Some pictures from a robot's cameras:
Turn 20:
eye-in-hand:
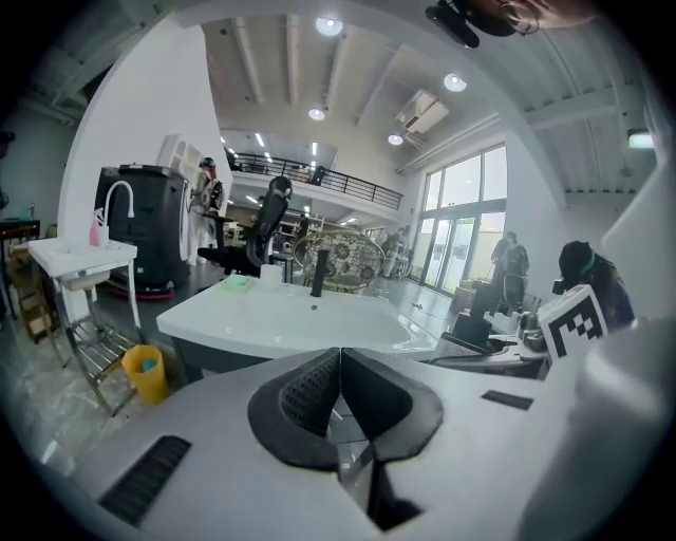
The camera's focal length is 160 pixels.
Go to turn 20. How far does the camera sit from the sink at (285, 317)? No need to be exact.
0.4 meters.

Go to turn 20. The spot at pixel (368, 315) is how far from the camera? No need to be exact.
0.5 meters.

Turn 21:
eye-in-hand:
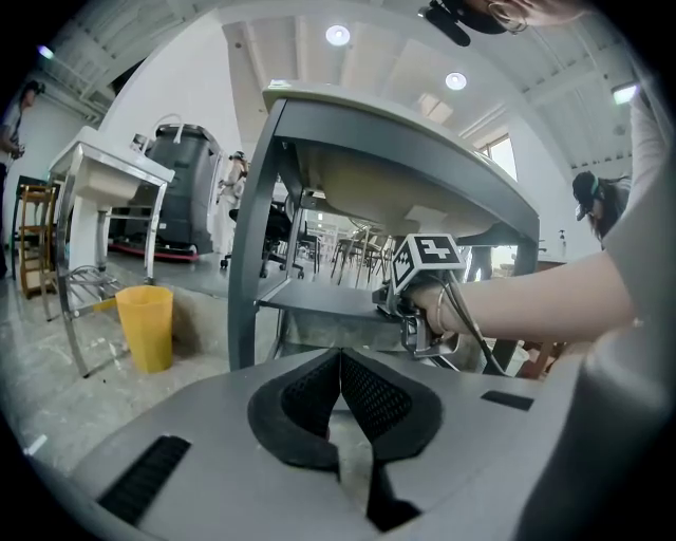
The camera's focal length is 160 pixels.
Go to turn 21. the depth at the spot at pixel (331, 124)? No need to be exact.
0.2 meters.

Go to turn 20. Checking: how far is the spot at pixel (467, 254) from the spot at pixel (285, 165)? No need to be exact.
6.5 meters.

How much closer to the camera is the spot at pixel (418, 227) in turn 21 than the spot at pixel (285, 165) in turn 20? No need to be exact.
4.7 meters.

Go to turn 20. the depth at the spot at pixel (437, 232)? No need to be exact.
4.6 meters.

